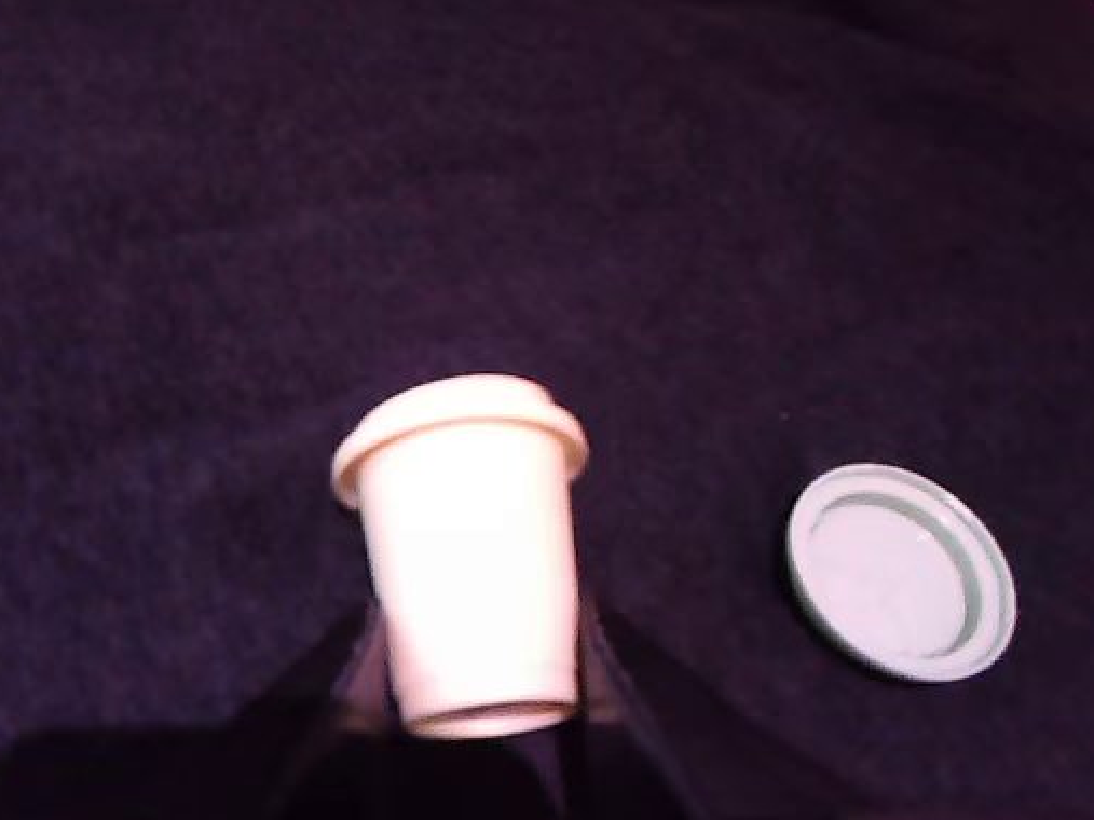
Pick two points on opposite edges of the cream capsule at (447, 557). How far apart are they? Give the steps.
Physical size ≈ 2.6 cm
Edges: (367, 557), (575, 557)
Size in the image = 575 - 367 = 208 px
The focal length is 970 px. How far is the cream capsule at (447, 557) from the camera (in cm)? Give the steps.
Depth = focal length × physical size / size in the image = 970 × 2.6 / 208 = 12.1 cm
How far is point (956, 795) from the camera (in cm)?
14.2
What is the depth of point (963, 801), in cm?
14.2
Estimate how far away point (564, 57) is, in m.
0.238
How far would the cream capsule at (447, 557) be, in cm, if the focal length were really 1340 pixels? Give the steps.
Depth = focal length × physical size / size in the image = 1340 × 2.6 / 208 = 16.8 cm
